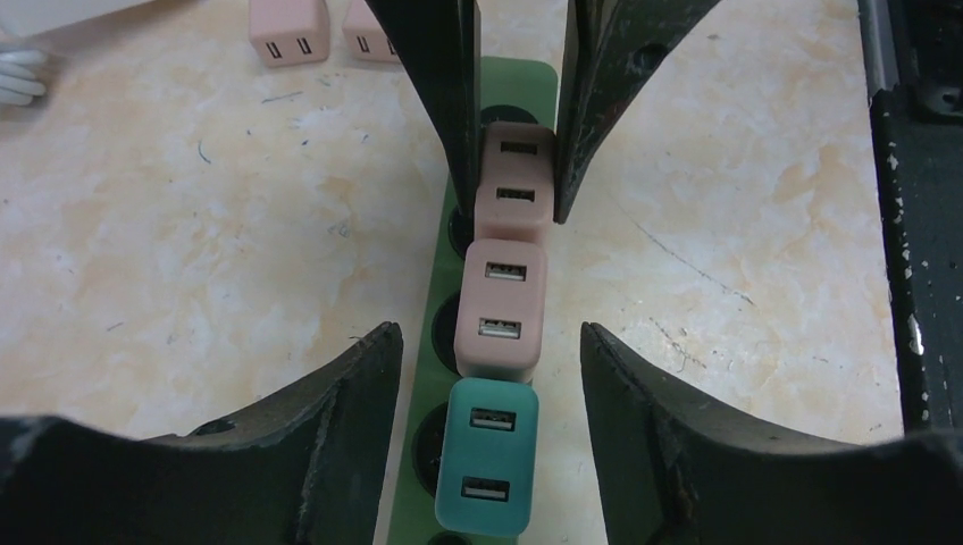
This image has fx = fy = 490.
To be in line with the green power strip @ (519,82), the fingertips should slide 1.4 cm to the right.
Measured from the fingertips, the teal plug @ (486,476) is 4.0 cm away.
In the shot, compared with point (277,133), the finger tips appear lower.
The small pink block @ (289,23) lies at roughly 27.9 cm from the camera.
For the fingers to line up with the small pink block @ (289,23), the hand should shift 11.5 cm to the left.
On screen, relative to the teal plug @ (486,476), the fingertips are higher.
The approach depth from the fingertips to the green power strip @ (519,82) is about 14.2 cm.
